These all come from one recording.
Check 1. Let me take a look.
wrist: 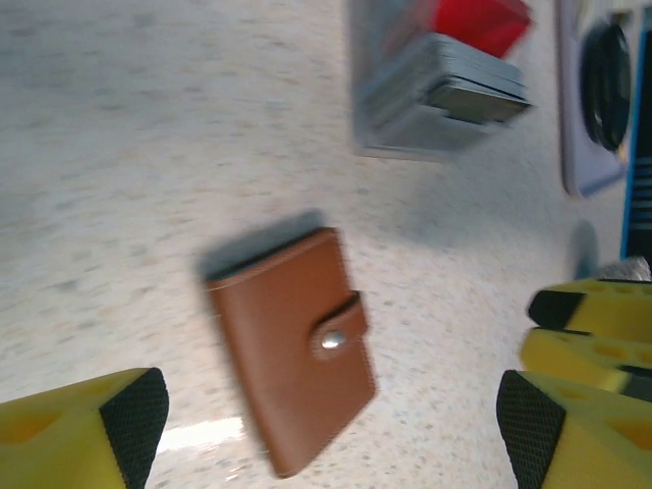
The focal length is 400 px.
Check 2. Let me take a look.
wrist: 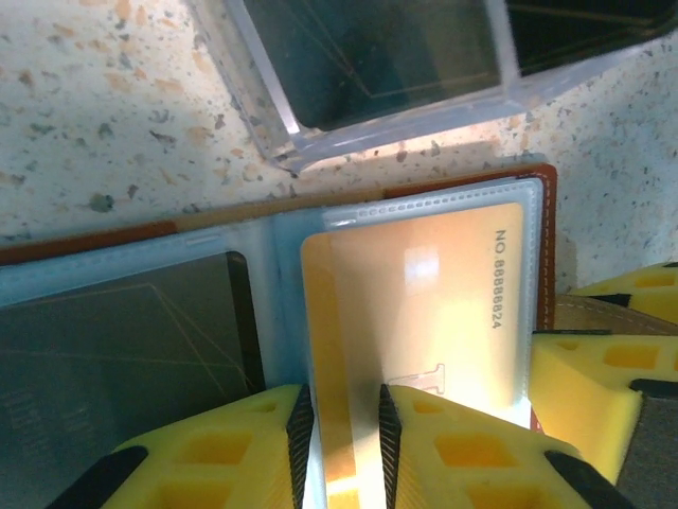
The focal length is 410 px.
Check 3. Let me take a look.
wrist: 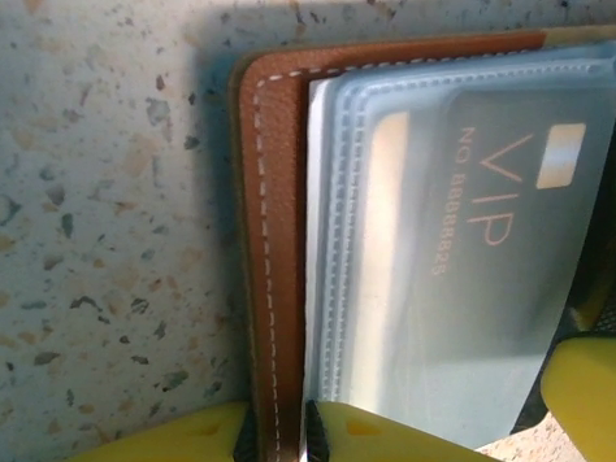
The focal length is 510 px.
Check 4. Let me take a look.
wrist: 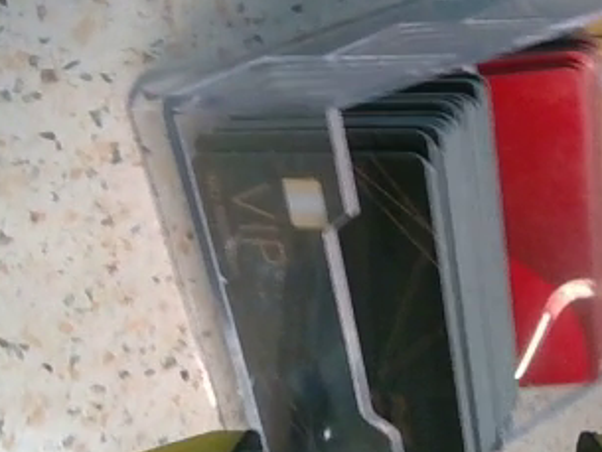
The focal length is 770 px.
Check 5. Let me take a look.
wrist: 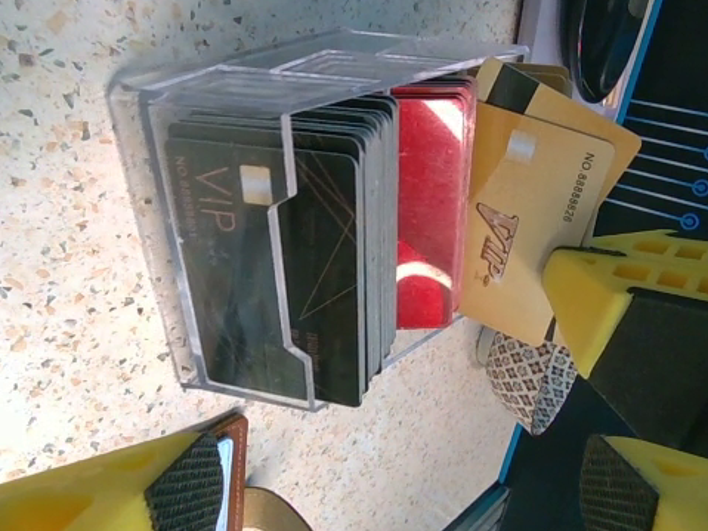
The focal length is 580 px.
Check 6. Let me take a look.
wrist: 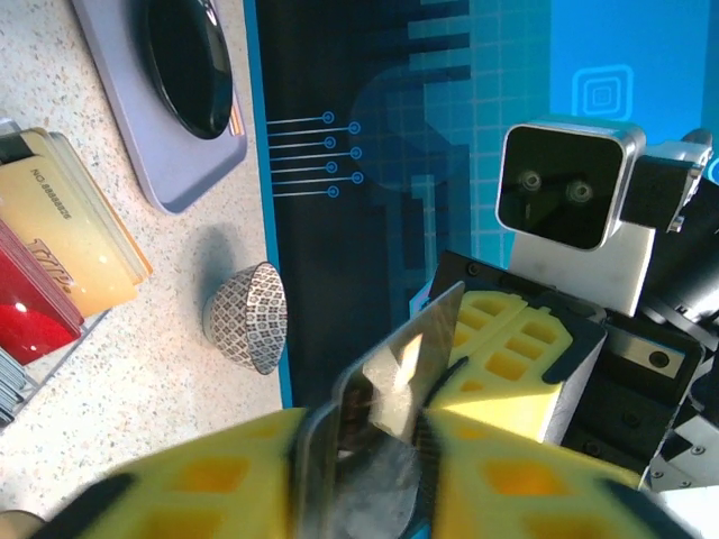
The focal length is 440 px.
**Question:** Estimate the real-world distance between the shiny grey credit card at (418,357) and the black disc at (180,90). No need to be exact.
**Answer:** 15 inches or so.

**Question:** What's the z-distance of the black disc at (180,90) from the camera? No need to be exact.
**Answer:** Roughly 15 inches from the viewpoint.

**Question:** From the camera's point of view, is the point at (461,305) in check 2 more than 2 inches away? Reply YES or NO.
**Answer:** YES

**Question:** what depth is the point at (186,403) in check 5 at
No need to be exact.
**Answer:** About 8 inches from the camera.

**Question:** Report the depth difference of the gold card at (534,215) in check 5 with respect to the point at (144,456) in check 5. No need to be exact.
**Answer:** Around 4 inches deeper.

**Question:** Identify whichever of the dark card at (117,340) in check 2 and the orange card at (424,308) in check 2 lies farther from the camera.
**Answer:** The orange card lies farther out.

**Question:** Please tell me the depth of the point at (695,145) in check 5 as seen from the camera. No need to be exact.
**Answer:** 23 inches.

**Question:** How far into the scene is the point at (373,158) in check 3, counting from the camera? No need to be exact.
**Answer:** The depth is 3 inches.

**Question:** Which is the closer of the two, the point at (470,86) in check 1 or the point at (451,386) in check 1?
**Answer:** The point at (470,86) in check 1 is the nearer one.

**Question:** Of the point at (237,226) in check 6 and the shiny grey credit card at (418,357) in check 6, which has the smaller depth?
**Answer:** The shiny grey credit card at (418,357) in check 6 is the nearer one.

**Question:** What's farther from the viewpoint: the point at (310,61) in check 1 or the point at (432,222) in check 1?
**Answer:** Probably the point at (432,222) in check 1.

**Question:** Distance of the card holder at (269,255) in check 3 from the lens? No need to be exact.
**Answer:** That's 3 inches.

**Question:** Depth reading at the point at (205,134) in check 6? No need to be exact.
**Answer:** The point at (205,134) in check 6 sits about 17 inches away.

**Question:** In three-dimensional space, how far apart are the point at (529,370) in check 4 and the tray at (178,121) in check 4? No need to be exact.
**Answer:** Somewhere around 4 inches.

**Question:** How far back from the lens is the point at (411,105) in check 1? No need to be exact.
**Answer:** Maybe 8 inches.

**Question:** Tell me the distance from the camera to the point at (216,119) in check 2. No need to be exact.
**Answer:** 3 inches or so.

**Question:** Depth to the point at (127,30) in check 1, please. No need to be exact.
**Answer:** 6 inches or so.

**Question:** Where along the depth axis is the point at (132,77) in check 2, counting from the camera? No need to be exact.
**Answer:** Around 3 inches.

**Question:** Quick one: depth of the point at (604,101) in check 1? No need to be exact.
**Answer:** Roughly 18 inches from the viewpoint.

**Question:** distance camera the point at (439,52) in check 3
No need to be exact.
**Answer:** Looks like 3 inches.

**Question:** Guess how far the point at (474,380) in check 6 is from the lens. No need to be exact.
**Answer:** Around 5 inches.

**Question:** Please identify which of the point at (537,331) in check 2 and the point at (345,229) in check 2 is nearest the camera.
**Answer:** Should be the point at (345,229) in check 2.

